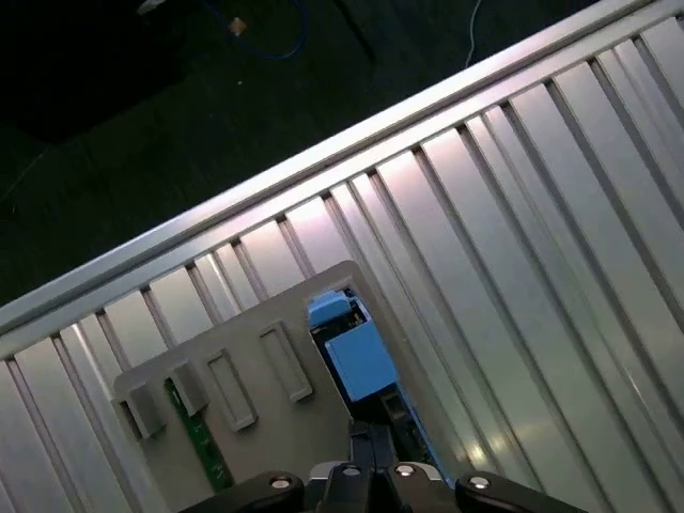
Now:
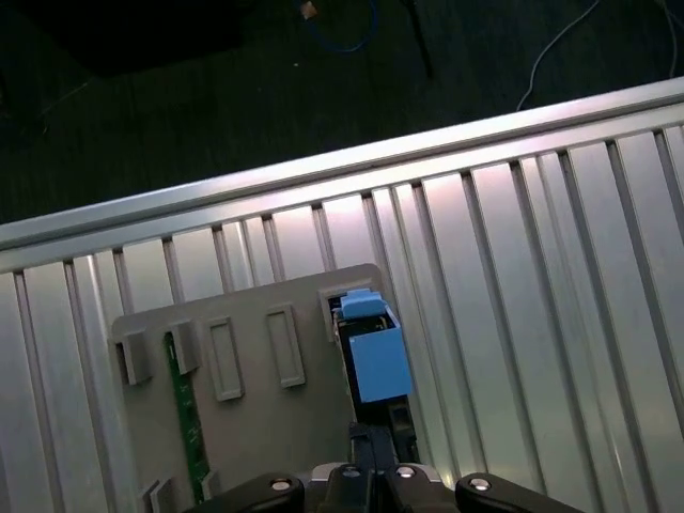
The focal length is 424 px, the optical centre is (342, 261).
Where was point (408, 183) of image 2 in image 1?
[364, 173]
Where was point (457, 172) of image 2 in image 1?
[408, 150]
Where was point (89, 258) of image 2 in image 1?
[74, 326]
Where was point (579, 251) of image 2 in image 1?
[546, 195]
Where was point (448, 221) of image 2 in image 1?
[412, 201]
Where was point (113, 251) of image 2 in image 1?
[96, 314]
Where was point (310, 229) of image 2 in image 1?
[280, 242]
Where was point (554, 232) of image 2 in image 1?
[517, 183]
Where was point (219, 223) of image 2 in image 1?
[191, 260]
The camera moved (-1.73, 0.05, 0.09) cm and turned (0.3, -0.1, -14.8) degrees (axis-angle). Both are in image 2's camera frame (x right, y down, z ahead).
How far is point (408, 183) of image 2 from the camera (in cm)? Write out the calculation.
Same point in image 1: (364, 173)
Lens distortion: small
Without the rotation = (364, 173) rotated by (-0.3, 0.1, 14.8) degrees = (386, 184)
Disparity in x = 386 - 408 = -22 px
Pixels from centre = 386 - 342 = 44 px
Depth = (focal length · move right - pixels from centre · move ahead) / disparity = (424 · (-1.73) - 44 · 0.09) / (-22) = (-733.52 - 3.96) / (-22) = -737.48 / (-22) = 33.5 cm
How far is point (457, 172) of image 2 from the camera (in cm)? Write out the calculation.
Same point in image 1: (408, 150)
Lens distortion: small
Without the rotation = (408, 150) rotated by (-0.3, 0.1, 14.8) degrees = (435, 173)
Disparity in x = 435 - 457 = -22 px
Pixels from centre = 435 - 342 = 93 px
Depth = (focal length · move right - pixels from centre · move ahead) / disparity = (424 · (-1.73) - 93 · 0.09) / (-22) = (-733.52 - 8.37) / (-22) = -741.89 / (-22) = 33.7 cm
